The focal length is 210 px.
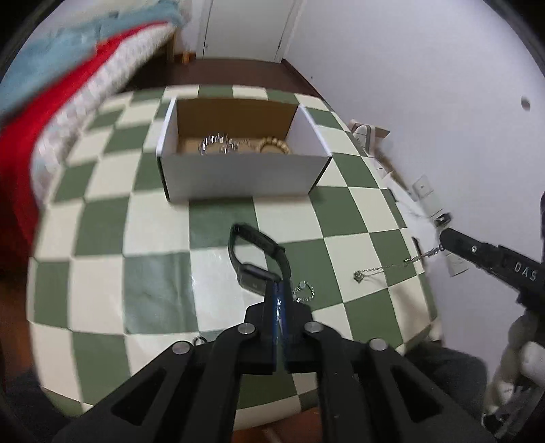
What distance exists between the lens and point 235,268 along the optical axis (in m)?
0.192

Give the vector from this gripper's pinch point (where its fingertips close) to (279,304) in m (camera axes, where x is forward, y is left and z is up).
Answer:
(-0.033, -0.003, -0.001)

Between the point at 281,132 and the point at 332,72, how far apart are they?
1332mm

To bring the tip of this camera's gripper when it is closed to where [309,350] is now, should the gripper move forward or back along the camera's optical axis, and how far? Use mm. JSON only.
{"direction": "back", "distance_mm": 62}

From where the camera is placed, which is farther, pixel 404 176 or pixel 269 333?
pixel 404 176

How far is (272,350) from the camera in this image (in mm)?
68

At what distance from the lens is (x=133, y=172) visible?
0.219m

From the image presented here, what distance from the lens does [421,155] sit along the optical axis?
69.8cm

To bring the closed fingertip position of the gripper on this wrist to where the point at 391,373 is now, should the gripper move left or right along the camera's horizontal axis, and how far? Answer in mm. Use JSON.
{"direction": "right", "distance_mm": 38}

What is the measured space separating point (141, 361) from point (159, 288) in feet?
0.243

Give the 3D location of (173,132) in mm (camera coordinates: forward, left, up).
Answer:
(212, 122, 120)

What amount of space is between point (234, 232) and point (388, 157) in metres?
0.976

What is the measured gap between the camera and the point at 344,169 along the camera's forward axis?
32.1cm

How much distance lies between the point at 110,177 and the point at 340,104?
1.381 metres

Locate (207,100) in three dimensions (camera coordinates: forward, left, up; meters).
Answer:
(0.222, 0.087, 0.170)

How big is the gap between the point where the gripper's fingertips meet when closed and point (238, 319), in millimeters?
72

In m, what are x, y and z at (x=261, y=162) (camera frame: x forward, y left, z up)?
(0.197, 0.013, 0.067)

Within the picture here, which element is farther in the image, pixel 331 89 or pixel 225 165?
pixel 331 89

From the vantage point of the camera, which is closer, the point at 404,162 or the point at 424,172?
the point at 424,172

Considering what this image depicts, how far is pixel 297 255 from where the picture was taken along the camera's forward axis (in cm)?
22.3

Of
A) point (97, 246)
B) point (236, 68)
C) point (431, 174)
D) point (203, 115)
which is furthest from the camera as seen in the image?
point (236, 68)

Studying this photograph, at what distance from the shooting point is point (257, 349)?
68 mm

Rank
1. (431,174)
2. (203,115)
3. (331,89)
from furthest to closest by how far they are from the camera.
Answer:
1. (331,89)
2. (431,174)
3. (203,115)

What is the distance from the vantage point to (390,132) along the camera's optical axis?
0.836m

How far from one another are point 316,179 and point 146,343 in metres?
0.252

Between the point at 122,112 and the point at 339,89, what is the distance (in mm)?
1330

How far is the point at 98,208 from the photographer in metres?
0.183
